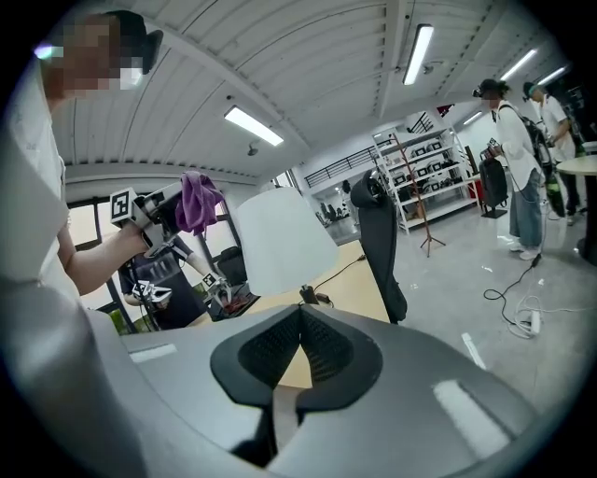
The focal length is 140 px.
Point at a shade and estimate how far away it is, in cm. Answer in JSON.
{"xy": [279, 237], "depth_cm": 22.3}
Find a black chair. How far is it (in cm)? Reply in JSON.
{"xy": [382, 233], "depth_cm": 55.6}
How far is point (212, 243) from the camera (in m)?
2.674
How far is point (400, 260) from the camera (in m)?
1.818
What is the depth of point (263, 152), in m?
2.951
